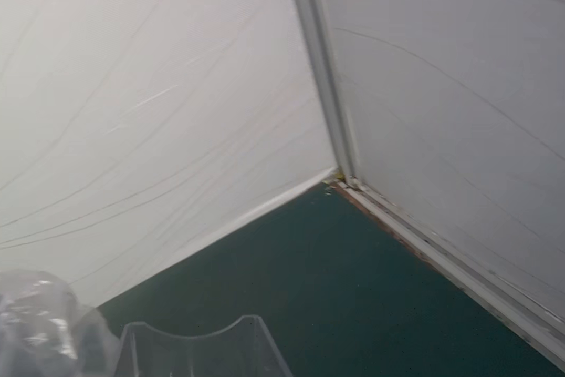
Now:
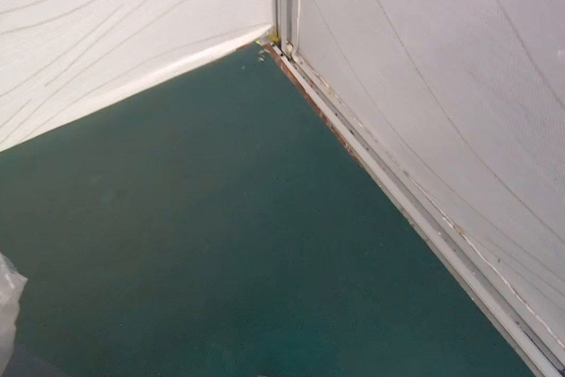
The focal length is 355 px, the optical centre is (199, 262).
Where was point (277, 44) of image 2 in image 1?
[342, 180]
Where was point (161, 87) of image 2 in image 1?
[245, 228]
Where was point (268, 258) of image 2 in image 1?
[351, 363]
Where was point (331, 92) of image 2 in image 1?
[399, 210]
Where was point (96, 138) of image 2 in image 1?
[194, 273]
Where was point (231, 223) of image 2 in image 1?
[312, 333]
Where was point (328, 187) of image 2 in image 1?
[405, 292]
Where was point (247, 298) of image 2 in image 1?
out of view
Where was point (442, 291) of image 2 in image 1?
out of view
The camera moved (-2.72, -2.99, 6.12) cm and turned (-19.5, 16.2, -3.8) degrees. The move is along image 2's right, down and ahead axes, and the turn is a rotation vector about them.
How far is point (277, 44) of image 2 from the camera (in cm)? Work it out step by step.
Same point in image 1: (342, 180)
Lens distortion: small, but non-square pixels can throw off triangulation
Depth by eye ≈ 59.7 cm
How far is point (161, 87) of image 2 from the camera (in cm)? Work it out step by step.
Same point in image 1: (245, 228)
Lens distortion: small, but non-square pixels can throw off triangulation
Depth by eye ≈ 57.2 cm
